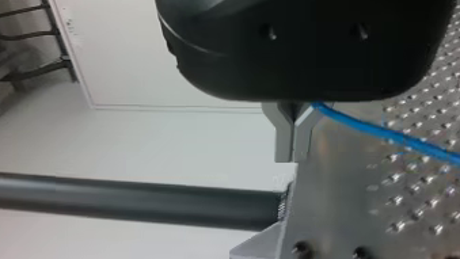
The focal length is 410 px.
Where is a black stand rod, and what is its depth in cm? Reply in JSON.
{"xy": [230, 209], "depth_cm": 29.6}
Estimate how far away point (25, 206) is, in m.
0.326
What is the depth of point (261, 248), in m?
0.255
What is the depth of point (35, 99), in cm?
179.9
